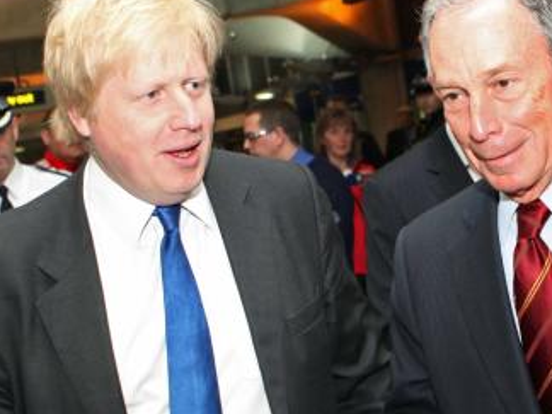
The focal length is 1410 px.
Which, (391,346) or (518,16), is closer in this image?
(518,16)

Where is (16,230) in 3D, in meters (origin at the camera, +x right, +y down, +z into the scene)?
(-0.38, 0.04, 2.11)

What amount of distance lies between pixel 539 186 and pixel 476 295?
7.0 inches

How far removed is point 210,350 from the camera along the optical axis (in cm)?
203

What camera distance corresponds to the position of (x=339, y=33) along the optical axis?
63.7 ft

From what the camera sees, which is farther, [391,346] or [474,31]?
[391,346]

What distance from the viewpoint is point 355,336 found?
2265 millimetres

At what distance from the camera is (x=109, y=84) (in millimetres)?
2050

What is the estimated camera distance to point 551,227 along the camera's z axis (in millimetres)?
1993

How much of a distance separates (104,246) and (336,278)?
0.37 m

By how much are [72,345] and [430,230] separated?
545 mm

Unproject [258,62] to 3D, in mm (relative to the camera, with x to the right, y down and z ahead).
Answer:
(-240, -2062, 20443)

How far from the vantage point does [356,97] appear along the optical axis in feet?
66.1

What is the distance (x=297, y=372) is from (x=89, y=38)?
56 cm

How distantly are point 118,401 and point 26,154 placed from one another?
1229 inches

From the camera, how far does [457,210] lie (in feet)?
6.87

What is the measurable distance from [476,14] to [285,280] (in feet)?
1.62

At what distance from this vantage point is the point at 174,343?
202 centimetres

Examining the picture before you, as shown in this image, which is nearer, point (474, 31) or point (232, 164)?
point (474, 31)

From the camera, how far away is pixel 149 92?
204 cm

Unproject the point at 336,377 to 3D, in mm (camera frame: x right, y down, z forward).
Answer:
(97, 276, 2270)
